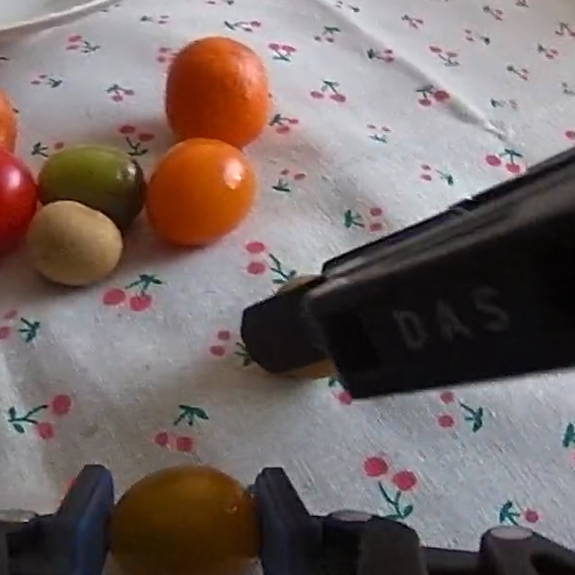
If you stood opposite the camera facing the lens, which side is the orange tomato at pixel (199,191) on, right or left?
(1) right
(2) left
1
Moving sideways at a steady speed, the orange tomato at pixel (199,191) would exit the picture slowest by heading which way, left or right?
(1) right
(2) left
1
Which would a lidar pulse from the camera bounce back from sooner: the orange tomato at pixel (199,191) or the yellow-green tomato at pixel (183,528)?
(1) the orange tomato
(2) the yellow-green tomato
2
